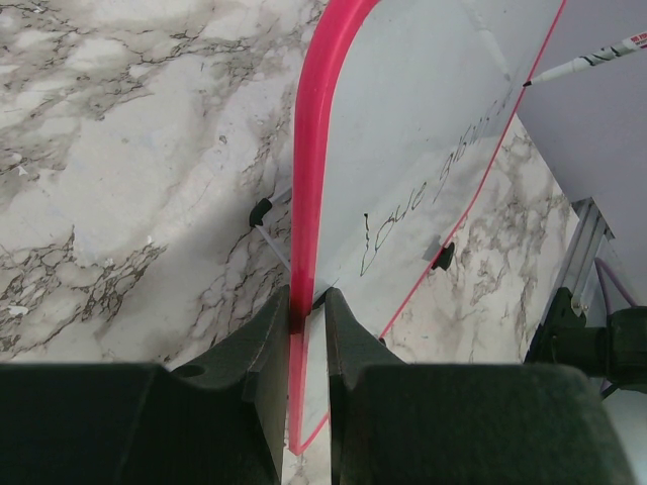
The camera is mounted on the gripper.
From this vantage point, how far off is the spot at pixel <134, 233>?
Looks like 27.3 cm.

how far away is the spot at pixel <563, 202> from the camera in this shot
Estimated at 65.2 cm.

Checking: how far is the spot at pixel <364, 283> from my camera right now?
It's 18.9 cm away.

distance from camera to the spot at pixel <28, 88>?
The depth is 25.5 cm.

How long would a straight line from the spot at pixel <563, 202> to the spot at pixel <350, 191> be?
Approximately 66.1 cm.

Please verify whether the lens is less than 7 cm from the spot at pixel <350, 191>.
No

